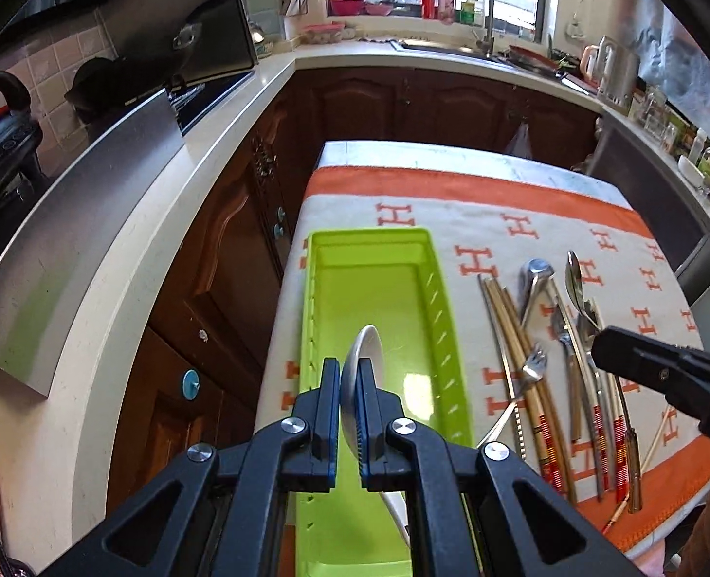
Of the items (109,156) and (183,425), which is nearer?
(109,156)

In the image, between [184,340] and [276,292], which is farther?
[276,292]

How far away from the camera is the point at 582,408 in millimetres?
215

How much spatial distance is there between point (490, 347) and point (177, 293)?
33.0 cm

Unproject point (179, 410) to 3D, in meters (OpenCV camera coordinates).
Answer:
(-0.201, 0.142, 0.283)

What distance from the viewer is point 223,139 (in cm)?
33.3

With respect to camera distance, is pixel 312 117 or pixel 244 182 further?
pixel 312 117

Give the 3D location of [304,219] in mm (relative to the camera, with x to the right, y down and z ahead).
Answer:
(-63, -87, 367)

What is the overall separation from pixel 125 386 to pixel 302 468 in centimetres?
19.7

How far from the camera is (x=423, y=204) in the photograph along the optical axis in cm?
38.2

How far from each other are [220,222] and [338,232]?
0.216m

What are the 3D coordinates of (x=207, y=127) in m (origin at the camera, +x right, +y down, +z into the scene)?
(-0.216, -0.242, 0.360)

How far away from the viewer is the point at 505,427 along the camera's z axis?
21.5 centimetres

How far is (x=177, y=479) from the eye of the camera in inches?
2.06

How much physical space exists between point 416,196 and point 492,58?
1091mm

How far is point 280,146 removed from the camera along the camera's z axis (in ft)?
2.208

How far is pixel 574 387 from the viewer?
0.731ft

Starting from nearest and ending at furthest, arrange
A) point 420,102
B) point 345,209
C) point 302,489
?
point 302,489 → point 345,209 → point 420,102

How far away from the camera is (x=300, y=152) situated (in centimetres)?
88.3

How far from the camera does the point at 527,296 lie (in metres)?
0.277

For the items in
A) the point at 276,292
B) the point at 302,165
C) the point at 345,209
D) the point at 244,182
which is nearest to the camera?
the point at 345,209

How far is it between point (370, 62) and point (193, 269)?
0.767 m

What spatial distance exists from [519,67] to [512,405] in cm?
118.8
